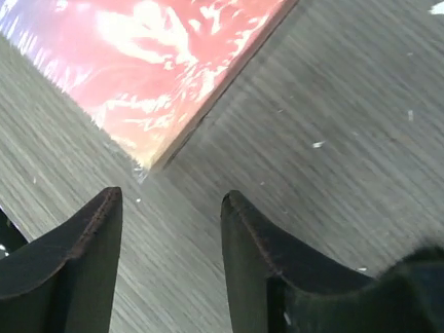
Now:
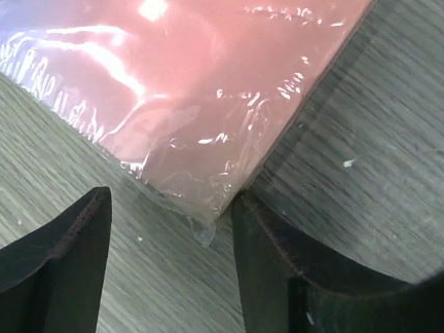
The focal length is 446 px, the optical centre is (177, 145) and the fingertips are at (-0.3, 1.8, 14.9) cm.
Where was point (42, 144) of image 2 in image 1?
[60, 114]
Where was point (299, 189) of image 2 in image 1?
[276, 164]
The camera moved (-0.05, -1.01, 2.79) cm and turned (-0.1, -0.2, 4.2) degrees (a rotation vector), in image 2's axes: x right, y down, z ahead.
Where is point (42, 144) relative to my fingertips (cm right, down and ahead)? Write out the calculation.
In image 1: (60, 114)
Lens distortion: small
With the camera's turn undone = (60, 114) rotated by (0.1, 0.2, -4.2) degrees = (60, 122)
Shift in y = 122 − 144 = -22 px
Pixels from centre = 122 − 145 = -23 px
Depth = (focal length × move down − pixels from centre × move ahead) / shift = (446 × (-1.01) − (-23) × 2.79) / (-22) = (-450.46 − (-64.17)) / (-22) = -386.29 / (-22) = 17.6 cm
Right of the camera = (x − centre x) × depth / focal length = (42 − 177) × 17.6 / 446 = -5.3 cm
Down from the camera = (y − centre y) × depth / focal length = (144 − 145) × 17.6 / 446 = 0.0 cm
From the fingertips = (right, down, depth) − fingertips = (-5.3, 0.0, 17.6) − (-0.3, 1.8, 14.9) = (-5.0, -1.8, 2.7) cm
Would the fingertips close on that exact spot? no
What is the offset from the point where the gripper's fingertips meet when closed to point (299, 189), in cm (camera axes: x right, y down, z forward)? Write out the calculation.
In image 1: (276, 164)
Lens distortion: small
With the camera's turn undone = (276, 164) rotated by (0.1, 0.2, -4.2) degrees = (279, 156)
Shift in y = 156 − 189 = -33 px
Pixels from centre = 156 − 145 = 11 px
Depth = (focal length × move down − pixels from centre × move ahead) / shift = (446 × (-1.01) − 11 × 2.79) / (-33) = (-450.46 − 30.69) / (-33) = -481.15 / (-33) = 14.6 cm
Right of the camera = (x − centre x) × depth / focal length = (299 − 177) × 14.6 / 446 = 4.0 cm
Down from the camera = (y − centre y) × depth / focal length = (189 − 145) × 14.6 / 446 = 1.4 cm
From the fingertips = (right, down, depth) − fingertips = (4.0, 1.4, 14.6) − (-0.3, 1.8, 14.9) = (4.3, -0.4, -0.3) cm
Would the fingertips close on that exact spot? maybe
